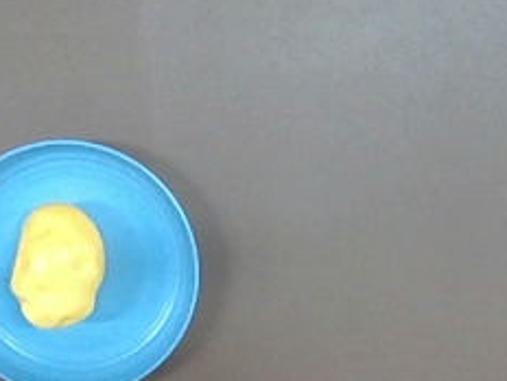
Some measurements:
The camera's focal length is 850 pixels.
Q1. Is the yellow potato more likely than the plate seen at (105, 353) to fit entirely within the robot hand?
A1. yes

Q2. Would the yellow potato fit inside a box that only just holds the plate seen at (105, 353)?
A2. yes

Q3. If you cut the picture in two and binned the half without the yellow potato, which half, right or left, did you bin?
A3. right

